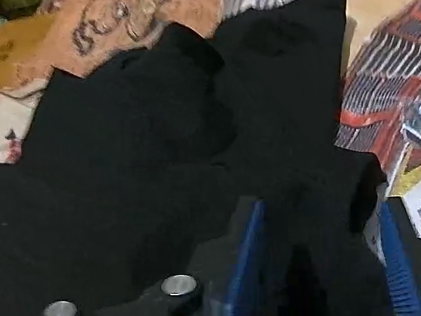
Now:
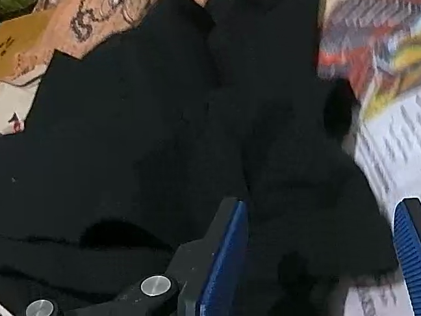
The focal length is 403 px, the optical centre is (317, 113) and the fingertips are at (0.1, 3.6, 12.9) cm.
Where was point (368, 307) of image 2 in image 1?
out of view
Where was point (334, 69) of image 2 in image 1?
[358, 131]
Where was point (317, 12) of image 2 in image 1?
[340, 61]
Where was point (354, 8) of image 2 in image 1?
[379, 54]
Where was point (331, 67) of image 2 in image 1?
[355, 129]
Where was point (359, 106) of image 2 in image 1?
[386, 182]
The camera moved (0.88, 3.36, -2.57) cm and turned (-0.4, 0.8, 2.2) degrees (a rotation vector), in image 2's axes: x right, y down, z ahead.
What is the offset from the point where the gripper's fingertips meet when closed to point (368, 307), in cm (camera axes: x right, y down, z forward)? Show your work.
In image 1: out of view, so can't triangulate
Depth ~ 14.5 cm
Right of the camera ~ 2.0 cm
Down from the camera ~ 7.7 cm
From the fingertips = (right, down, depth) - fingertips = (2.0, 7.7, 14.5) - (0.1, 3.6, 12.9) = (1.9, 4.1, 1.6) cm
Would closing now pinch that exact spot? no
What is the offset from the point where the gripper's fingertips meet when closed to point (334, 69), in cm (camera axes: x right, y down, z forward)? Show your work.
In image 1: (358, 131)
Lens distortion: small
Corrected for the turn = (358, 131) rotated by (0.4, -0.8, -2.2) degrees = (353, 127)
Disparity in y = 127 - 69 = 58 px
Pixels from centre = 127 - 113 = 14 px
Depth = (focal length * move down - pixels from centre * move ahead) / disparity = (403 * 3.36 - 14 * (-2.57)) / 58 = (1354.08 - (-35.98)) / 58 = 1390.06 / 58 = 24.0 cm
Right of the camera = (x - centre x) * depth / focal length = (334 - 317) * 24.0 / 403 = 1.0 cm
Down from the camera = (y - centre y) * depth / focal length = (69 - 113) * 24.0 / 403 = -2.6 cm
From the fingertips = (right, down, depth) - fingertips = (1.0, -2.6, 24.0) - (0.1, 3.6, 12.9) = (0.9, -6.2, 11.1) cm
Would closing now pinch that exact spot? no
